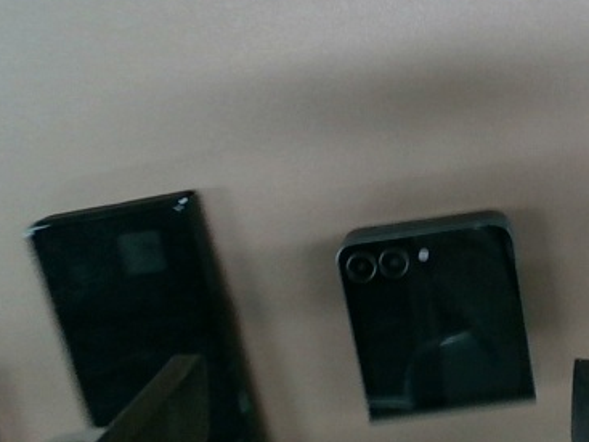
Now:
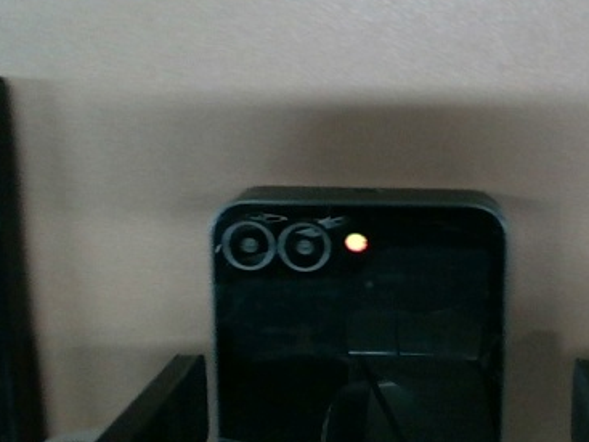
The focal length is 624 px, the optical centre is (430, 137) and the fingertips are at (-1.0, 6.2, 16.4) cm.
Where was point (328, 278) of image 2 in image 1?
[409, 281]
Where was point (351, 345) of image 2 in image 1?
[430, 318]
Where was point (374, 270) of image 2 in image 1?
[436, 271]
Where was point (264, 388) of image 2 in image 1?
[387, 343]
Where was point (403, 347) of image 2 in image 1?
[459, 315]
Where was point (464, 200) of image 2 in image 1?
[484, 216]
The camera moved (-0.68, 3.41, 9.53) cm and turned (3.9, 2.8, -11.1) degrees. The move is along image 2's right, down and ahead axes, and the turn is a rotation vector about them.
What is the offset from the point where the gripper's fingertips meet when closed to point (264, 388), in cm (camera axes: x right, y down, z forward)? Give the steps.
Same point in image 1: (387, 343)
Lens distortion: small
Without the rotation = (387, 343) rotated by (-3.9, -2.8, 11.1) degrees = (311, 377)
Disparity in x = 311 - 264 = 47 px
Pixels from centre = 311 - 430 = -119 px
Depth = (focal length * move right - pixels from centre * move ahead) / disparity = (624 * (-0.68) - (-119) * 9.53) / 47 = (-424.32 - (-1134.07)) / 47 = 709.75 / 47 = 15.1 cm
Right of the camera = (x - centre x) * depth / focal length = (264 - 430) * 15.1 / 624 = -4.0 cm
Down from the camera = (y - centre y) * depth / focal length = (388 - 137) * 15.1 / 624 = 6.1 cm
Offset = (right, down, depth) - fingertips = (-4.0, 6.1, 15.1) - (-1.0, 6.2, 16.4) = (-3.0, -0.1, -1.3) cm
Between the fingers? maybe
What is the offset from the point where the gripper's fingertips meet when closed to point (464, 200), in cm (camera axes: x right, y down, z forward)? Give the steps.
Same point in image 1: (484, 216)
Lens distortion: small
Without the rotation = (484, 216) rotated by (-3.9, -2.8, 11.1) degrees = (434, 265)
Disparity in y = 265 - 200 = 65 px
Pixels from centre = 265 - 137 = 128 px
Depth = (focal length * move down - pixels from centre * move ahead) / disparity = (624 * 3.41 - 128 * 9.53) / 65 = (2127.84 - 1219.84) / 65 = 908 / 65 = 14.0 cm
Right of the camera = (x - centre x) * depth / focal length = (464 - 430) * 14.0 / 624 = 0.8 cm
Down from the camera = (y - centre y) * depth / focal length = (200 - 137) * 14.0 / 624 = 1.4 cm
Offset = (right, down, depth) - fingertips = (0.8, 1.4, 14.0) - (-1.0, 6.2, 16.4) = (1.8, -4.8, -2.4) cm
Between the fingers? no
